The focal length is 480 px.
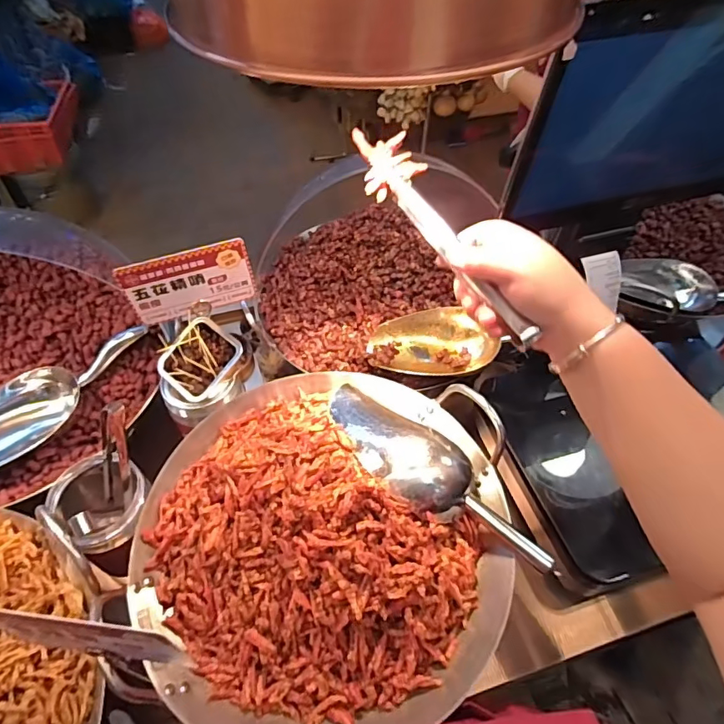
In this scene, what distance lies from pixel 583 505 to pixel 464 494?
0.507 ft

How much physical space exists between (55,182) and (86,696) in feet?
7.076

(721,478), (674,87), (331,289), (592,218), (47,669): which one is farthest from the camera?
(674,87)

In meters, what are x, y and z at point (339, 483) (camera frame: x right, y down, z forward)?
(-0.022, 0.117, 0.468)

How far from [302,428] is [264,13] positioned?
366 mm

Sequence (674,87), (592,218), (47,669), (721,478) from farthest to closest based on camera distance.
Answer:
(674,87) > (592,218) > (47,669) > (721,478)

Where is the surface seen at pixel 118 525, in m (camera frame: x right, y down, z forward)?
(-0.242, 0.162, 0.478)

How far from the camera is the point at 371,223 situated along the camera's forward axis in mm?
691

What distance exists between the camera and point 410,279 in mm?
690

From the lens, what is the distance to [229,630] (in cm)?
44.7

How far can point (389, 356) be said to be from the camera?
25.40 inches

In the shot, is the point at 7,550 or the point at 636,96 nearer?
the point at 7,550

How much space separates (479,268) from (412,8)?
17.9 cm

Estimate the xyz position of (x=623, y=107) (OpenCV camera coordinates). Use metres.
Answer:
(0.493, -0.482, 0.903)

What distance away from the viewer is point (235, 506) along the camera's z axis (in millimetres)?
474

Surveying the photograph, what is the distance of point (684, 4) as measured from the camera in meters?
0.739

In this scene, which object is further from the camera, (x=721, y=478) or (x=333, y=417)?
(x=333, y=417)

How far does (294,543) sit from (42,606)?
0.773ft

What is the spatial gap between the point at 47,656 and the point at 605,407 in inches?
19.84

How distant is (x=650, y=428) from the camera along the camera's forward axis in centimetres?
34.2

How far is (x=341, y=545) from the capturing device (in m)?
0.440

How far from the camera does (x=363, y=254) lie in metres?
0.702

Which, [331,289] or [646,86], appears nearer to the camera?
[331,289]
